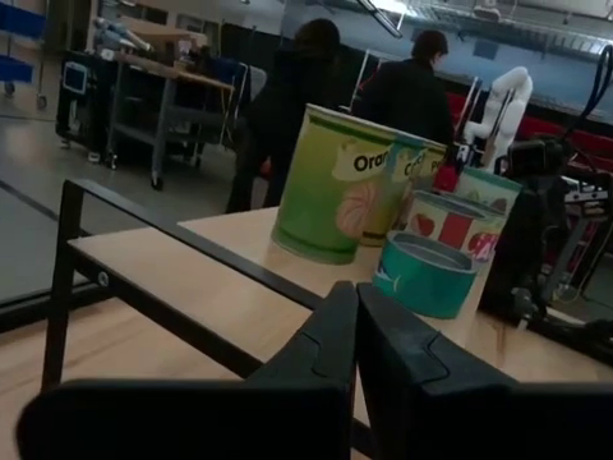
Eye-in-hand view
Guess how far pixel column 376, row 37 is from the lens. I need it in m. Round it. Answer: 4.7
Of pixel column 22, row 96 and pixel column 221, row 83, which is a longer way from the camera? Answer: pixel column 22, row 96
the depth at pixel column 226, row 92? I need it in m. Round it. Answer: 4.1
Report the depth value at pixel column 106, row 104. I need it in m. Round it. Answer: 3.9
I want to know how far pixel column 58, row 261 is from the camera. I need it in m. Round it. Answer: 0.2
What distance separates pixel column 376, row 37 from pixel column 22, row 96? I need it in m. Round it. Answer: 4.3
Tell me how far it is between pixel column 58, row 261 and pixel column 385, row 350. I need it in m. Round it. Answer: 0.2
